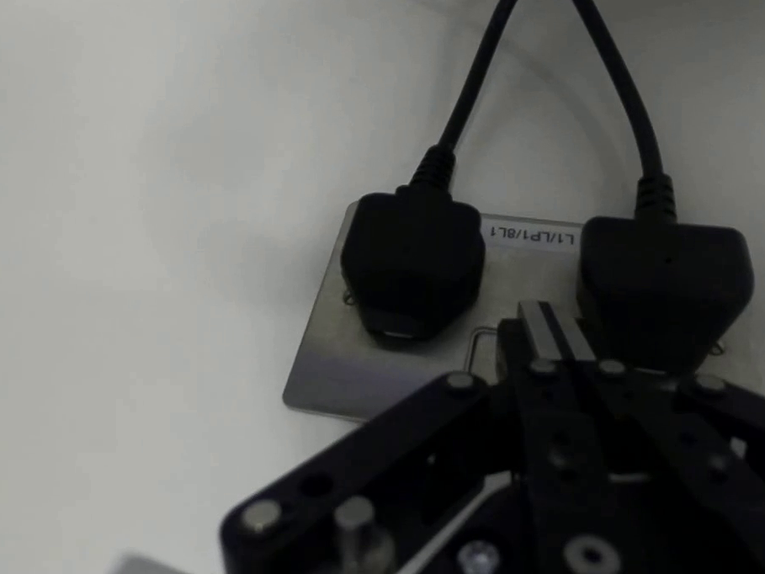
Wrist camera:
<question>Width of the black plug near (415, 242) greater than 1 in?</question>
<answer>yes</answer>
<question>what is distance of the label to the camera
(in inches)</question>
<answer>8.5</answer>
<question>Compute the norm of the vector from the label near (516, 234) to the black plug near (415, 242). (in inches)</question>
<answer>1.8</answer>
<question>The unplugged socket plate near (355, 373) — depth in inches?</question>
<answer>7.5</answer>
